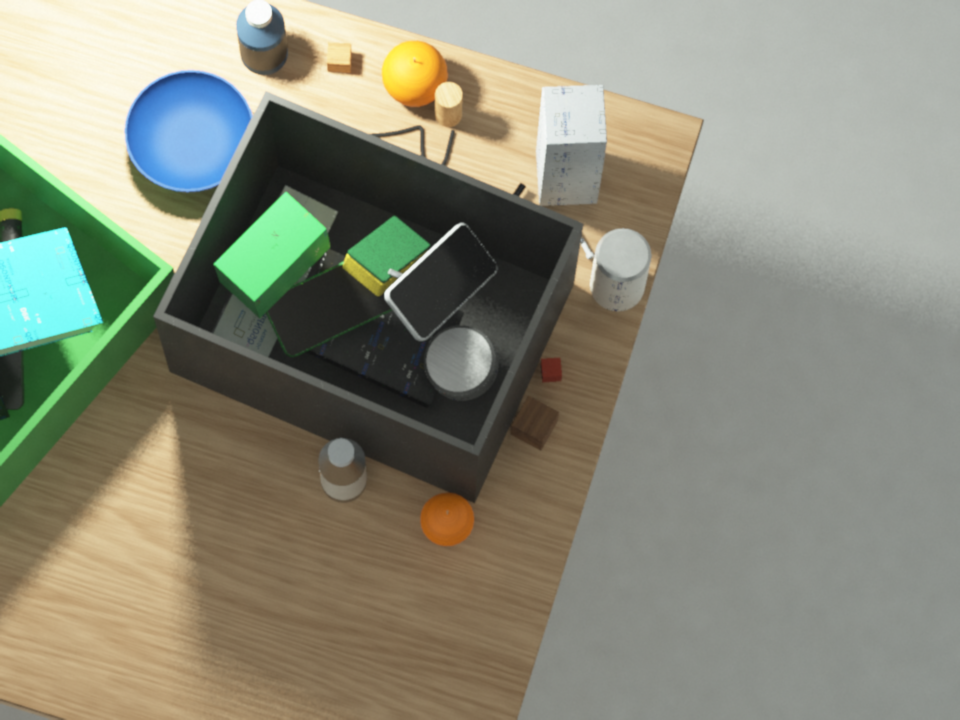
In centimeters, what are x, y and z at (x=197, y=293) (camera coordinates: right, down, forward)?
(-33.2, -7.8, 349.1)

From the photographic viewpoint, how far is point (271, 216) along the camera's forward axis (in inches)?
133.75

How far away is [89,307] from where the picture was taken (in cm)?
347.7

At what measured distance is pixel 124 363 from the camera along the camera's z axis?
356.5 centimetres

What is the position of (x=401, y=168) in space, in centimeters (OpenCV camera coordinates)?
(-9.1, -22.3, 345.9)

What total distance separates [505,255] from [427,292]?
20.4 cm

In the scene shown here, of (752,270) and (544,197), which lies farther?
(752,270)

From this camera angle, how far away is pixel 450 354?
3487 millimetres

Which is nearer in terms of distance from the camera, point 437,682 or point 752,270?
point 437,682

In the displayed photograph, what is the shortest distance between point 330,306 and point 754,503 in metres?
1.091

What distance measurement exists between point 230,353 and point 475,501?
0.365 m

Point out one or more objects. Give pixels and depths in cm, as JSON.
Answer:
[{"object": "cube", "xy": [534, 423], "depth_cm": 351.2}, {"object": "can", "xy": [620, 269], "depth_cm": 348.5}]

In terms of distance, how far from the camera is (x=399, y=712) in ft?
11.325

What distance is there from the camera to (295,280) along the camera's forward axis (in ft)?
11.326

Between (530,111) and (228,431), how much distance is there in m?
0.548

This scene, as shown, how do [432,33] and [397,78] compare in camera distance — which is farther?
[432,33]

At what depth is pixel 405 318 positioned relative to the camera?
339.0 centimetres

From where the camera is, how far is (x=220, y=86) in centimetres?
364.1
